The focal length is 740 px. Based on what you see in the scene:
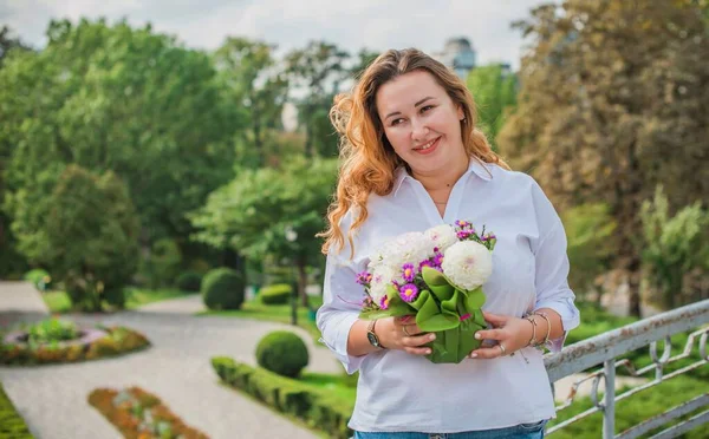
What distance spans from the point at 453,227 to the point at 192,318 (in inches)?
817

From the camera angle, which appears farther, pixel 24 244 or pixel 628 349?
pixel 24 244

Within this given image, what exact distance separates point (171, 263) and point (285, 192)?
8936 millimetres

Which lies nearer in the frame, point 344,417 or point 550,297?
point 550,297

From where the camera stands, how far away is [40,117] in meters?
28.8

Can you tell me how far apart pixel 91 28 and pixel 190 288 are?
11380mm

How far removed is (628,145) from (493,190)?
17687 millimetres

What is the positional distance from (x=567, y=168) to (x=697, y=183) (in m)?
3.09

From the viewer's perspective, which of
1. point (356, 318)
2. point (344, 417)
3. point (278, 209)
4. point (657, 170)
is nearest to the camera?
point (356, 318)

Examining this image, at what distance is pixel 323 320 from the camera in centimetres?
209

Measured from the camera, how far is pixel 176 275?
29828 mm

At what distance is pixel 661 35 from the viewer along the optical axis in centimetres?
1861

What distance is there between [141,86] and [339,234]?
2902 cm

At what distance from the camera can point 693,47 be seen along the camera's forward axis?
17.8 m

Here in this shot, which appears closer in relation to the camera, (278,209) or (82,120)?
(278,209)

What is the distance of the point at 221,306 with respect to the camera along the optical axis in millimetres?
23422

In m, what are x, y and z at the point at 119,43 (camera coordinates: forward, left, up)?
(29.14, 9.29, 7.00)

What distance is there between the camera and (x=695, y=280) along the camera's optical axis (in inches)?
669

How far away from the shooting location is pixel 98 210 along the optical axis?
21.3 meters

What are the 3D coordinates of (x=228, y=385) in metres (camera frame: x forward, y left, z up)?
(13.79, 2.36, -3.11)

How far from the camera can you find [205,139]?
1235 inches

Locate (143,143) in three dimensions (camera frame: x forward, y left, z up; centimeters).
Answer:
(2877, 825, 298)

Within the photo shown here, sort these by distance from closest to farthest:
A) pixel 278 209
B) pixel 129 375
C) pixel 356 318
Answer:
1. pixel 356 318
2. pixel 129 375
3. pixel 278 209
